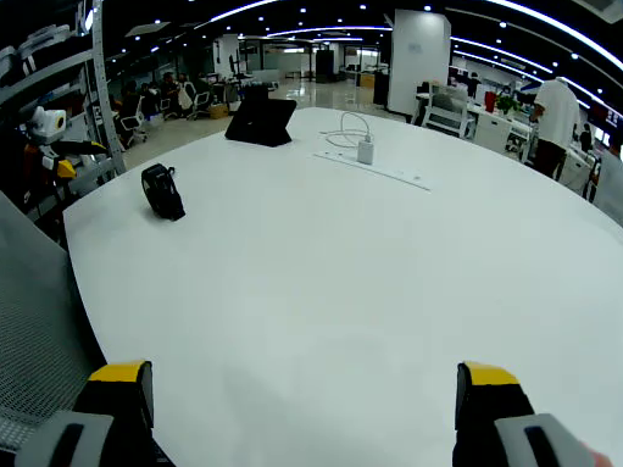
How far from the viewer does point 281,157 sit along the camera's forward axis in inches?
24.18

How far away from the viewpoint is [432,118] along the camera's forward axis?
2.543 metres

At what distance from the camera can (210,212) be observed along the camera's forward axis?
1.379 feet

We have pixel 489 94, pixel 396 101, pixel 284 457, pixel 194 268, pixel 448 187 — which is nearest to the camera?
pixel 284 457

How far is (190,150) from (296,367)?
717 mm

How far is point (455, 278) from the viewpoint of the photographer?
0.302m

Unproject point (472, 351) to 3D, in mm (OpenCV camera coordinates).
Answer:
(174, 123, 217)

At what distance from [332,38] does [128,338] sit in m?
7.194

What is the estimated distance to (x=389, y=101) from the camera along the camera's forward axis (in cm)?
520.3

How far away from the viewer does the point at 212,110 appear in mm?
4291

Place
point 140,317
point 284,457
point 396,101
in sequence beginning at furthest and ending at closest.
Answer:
point 396,101
point 140,317
point 284,457

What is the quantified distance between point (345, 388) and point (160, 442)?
17.6 cm

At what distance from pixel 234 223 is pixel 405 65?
6.033 meters

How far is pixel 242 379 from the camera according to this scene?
0.658 ft

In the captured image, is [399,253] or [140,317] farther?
[399,253]

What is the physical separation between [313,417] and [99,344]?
0.833ft

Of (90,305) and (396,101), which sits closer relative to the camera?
(90,305)

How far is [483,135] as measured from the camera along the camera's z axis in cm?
246.3

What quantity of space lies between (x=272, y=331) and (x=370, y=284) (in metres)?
0.126

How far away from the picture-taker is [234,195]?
464mm

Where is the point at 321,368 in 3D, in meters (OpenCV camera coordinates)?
(0.010, 0.123, 0.214)

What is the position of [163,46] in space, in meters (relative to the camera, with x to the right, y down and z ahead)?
(-3.543, -4.722, 4.389)

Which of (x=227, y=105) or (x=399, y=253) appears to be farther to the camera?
(x=227, y=105)
